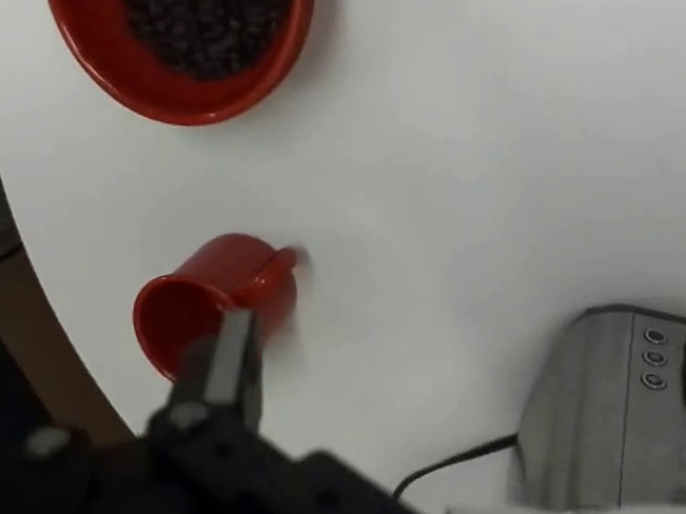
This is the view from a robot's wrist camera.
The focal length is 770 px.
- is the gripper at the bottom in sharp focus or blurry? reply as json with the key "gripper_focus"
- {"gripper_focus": "blurry"}
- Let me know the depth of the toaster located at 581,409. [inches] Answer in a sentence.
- From where the picture was taken, the toaster located at 581,409 is about 15.9 inches away.
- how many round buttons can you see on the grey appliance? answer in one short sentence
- there are three round buttons on it.
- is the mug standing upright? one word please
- no
